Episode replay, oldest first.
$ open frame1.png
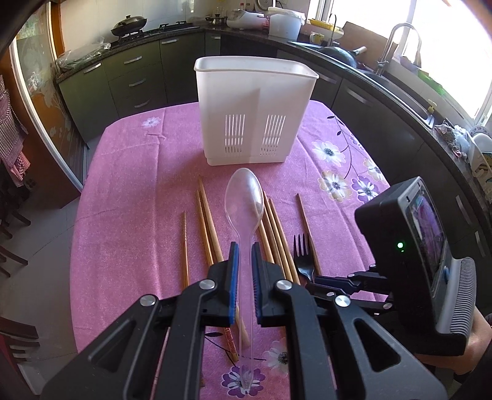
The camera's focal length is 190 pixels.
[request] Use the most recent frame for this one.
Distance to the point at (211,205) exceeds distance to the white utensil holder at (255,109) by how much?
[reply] Roughly 5 cm
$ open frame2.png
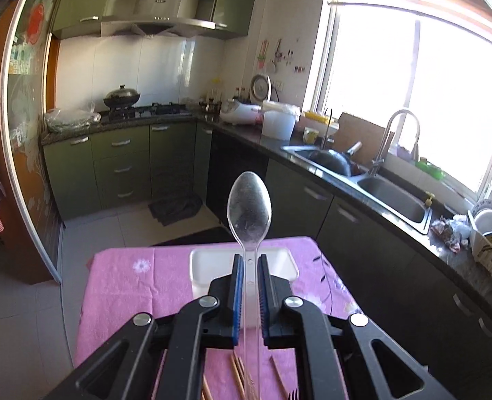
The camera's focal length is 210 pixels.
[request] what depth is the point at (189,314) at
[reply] Roughly 7 cm
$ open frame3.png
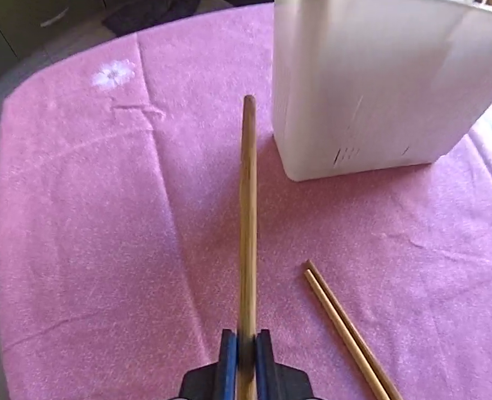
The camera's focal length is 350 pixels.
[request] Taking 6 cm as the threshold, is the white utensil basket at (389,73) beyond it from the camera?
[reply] Yes
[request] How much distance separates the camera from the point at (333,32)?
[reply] Roughly 12 cm
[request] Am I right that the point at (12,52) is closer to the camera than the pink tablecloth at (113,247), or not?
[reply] No
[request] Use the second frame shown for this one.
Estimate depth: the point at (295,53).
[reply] Roughly 136 cm
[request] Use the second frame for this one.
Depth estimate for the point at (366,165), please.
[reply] Roughly 107 cm
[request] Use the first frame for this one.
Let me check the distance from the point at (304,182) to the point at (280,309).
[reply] Roughly 25 cm
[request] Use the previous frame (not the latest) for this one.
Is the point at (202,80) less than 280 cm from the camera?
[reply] Yes
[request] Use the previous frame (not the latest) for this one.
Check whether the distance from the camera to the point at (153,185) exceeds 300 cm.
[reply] No
